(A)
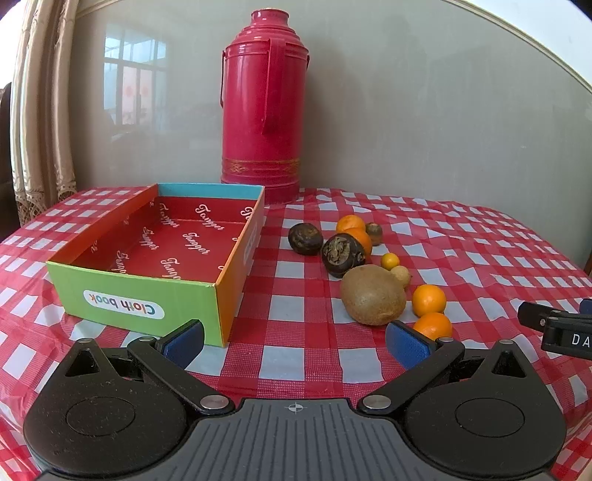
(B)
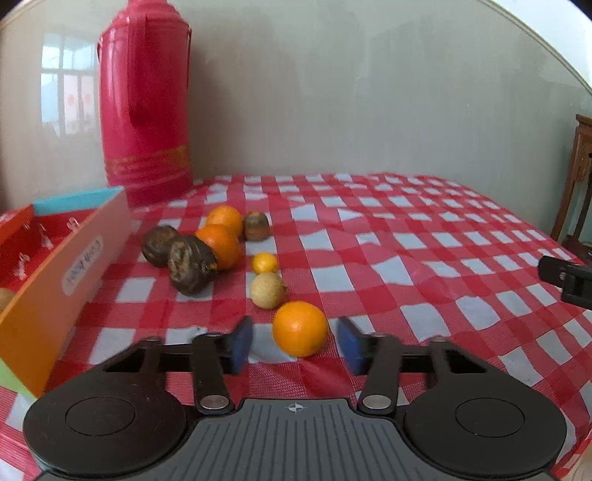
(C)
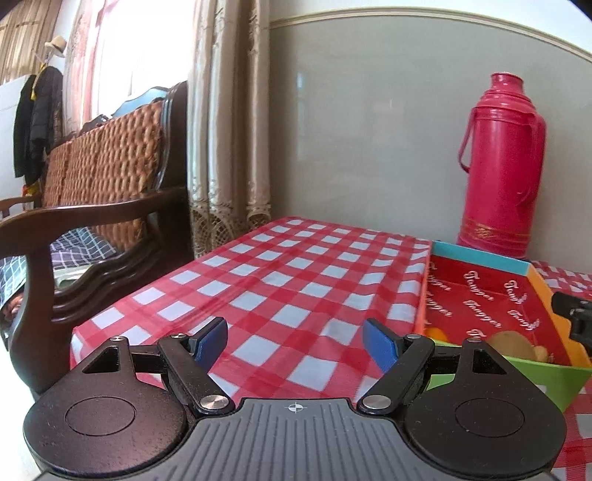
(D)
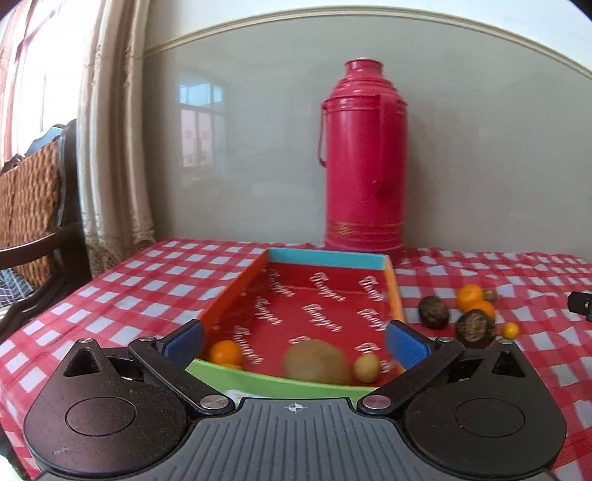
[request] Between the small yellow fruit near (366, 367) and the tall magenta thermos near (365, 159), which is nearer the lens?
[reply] Should be the small yellow fruit.
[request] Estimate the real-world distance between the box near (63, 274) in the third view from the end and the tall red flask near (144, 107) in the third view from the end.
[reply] Around 24.8 centimetres, point to point.
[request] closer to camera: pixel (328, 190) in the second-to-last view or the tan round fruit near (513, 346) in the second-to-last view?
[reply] The tan round fruit near (513, 346) in the second-to-last view is the nearer one.
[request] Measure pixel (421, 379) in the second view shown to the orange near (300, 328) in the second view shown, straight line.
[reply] roughly 7.7 centimetres
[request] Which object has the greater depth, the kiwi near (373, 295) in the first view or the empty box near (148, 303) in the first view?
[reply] The kiwi, by depth.
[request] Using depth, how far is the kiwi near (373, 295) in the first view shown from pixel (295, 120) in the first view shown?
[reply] About 33.9 centimetres, straight-line.
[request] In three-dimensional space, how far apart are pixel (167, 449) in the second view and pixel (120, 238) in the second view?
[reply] Just about 26.8 centimetres.
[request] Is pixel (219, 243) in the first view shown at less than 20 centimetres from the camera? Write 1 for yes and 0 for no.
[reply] 0
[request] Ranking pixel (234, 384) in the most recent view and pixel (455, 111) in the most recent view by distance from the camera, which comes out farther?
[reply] I'd go with pixel (455, 111) in the most recent view.
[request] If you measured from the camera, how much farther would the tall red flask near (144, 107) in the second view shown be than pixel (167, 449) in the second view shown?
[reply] By about 24.1 centimetres.
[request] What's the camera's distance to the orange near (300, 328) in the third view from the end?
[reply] Somewhere near 14.5 centimetres.
